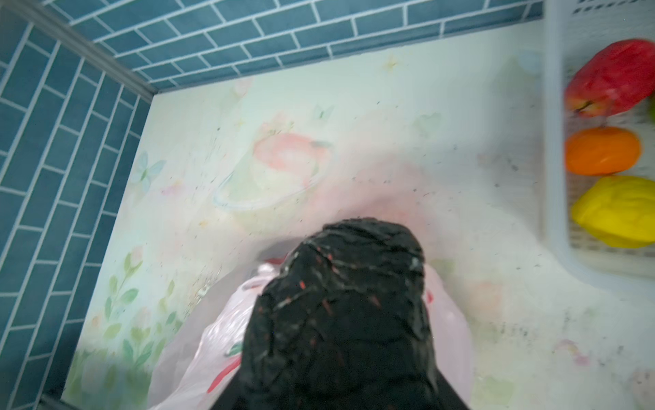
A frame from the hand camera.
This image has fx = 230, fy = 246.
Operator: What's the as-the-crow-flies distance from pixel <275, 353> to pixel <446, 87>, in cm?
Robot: About 45.1 centimeters.
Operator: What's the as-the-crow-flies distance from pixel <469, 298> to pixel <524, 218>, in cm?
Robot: About 12.3 centimeters.
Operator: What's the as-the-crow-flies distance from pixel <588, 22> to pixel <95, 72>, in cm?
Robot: About 96.7 centimeters.
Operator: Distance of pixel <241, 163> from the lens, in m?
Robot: Roughly 0.489 meters.
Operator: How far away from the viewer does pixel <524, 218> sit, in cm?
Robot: Close to 30.3 centimeters.
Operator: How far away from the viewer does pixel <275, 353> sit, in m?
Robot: Close to 0.061 meters.
